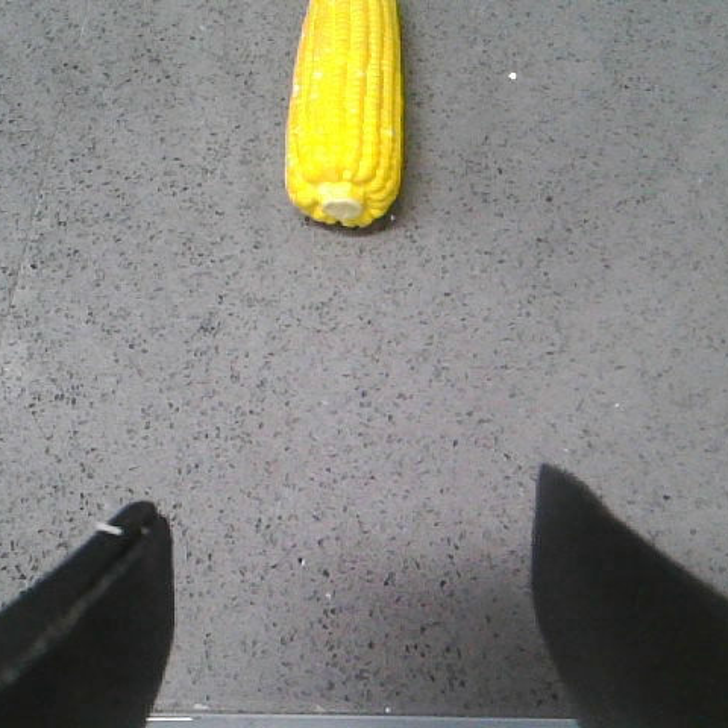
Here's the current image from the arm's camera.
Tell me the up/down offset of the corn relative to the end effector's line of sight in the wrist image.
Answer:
Looks like 1.7 inches up.
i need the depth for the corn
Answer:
It's roughly 12.3 inches from the lens.
